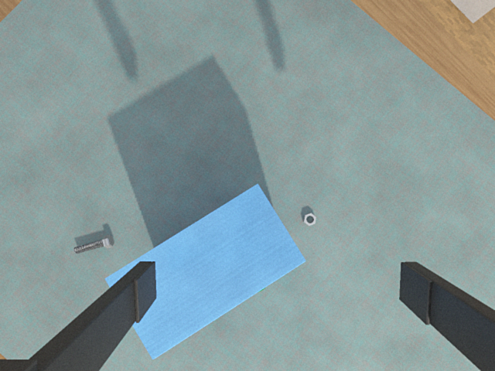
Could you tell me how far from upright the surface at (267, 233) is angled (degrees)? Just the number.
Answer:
90
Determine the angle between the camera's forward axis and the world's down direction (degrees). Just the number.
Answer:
4
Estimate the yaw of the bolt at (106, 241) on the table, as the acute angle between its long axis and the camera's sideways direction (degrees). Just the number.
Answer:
16
